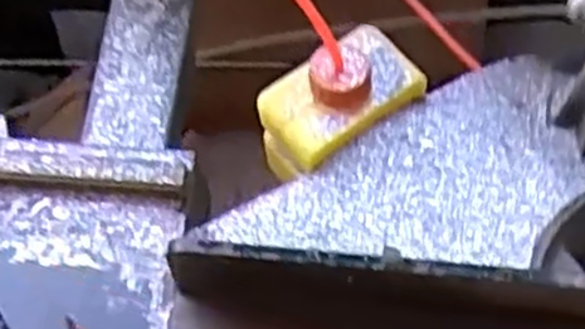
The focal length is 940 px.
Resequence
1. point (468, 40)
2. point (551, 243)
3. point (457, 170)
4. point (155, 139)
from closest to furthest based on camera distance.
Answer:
point (551, 243) < point (457, 170) < point (155, 139) < point (468, 40)

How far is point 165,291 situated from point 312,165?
4.72 inches

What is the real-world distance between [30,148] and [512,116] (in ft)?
1.02

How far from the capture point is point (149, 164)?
0.60 meters

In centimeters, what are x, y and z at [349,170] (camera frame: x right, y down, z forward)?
(3.6, 0.4, 59.7)

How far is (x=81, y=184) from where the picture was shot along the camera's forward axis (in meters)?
0.60

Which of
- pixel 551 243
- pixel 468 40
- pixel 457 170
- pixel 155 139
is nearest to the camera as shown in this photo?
pixel 551 243

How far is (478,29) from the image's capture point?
108.4 cm

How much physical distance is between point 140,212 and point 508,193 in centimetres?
22.9

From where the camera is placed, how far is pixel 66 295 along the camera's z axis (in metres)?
0.58

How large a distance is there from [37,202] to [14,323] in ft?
0.25

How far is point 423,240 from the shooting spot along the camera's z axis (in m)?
0.56

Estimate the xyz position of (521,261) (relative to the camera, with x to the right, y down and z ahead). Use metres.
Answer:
(0.129, 0.055, 0.524)

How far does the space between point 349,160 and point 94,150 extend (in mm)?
167

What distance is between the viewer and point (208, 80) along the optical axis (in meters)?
1.32

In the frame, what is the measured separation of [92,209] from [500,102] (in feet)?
0.89

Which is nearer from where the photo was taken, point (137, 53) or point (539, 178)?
point (539, 178)

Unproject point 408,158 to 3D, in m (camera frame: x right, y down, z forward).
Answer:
(0.074, -0.004, 0.595)

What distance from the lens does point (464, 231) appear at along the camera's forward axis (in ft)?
1.82

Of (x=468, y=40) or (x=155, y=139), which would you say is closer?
(x=155, y=139)

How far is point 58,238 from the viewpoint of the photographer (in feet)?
1.96

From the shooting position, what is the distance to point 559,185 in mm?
550

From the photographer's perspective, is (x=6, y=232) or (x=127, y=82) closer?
(x=6, y=232)
